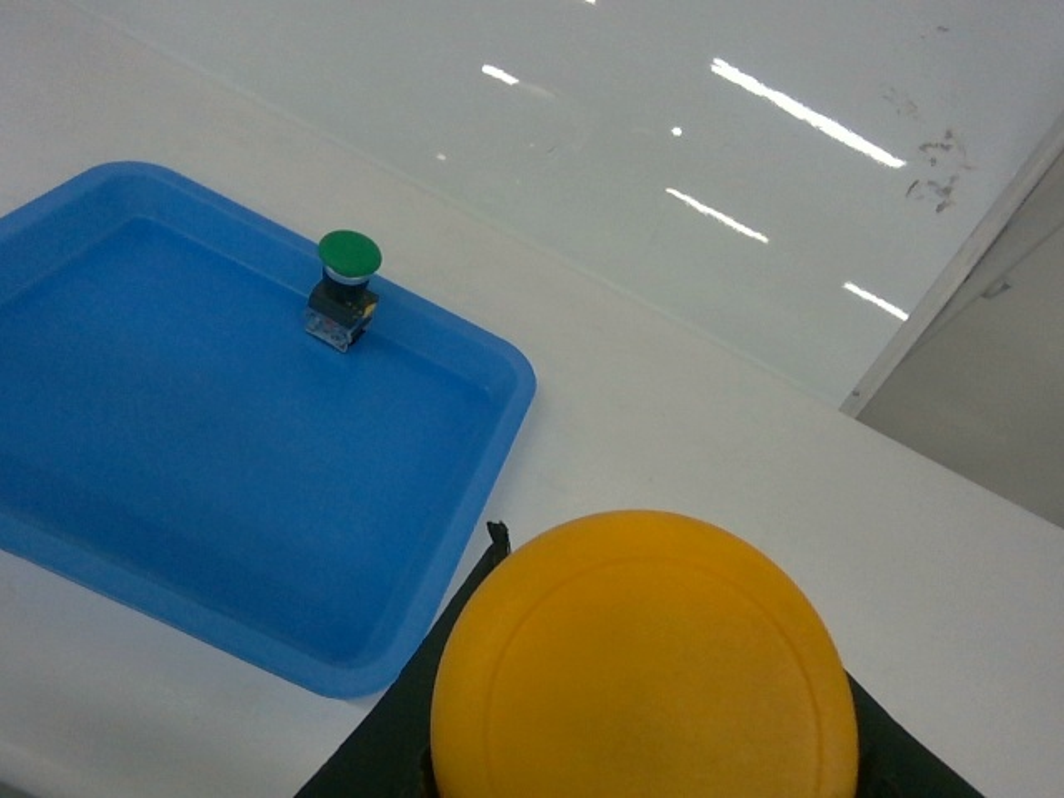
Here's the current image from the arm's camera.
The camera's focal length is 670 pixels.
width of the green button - 3.6 cm
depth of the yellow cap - 6.3 cm
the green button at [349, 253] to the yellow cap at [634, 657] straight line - 38.0 cm
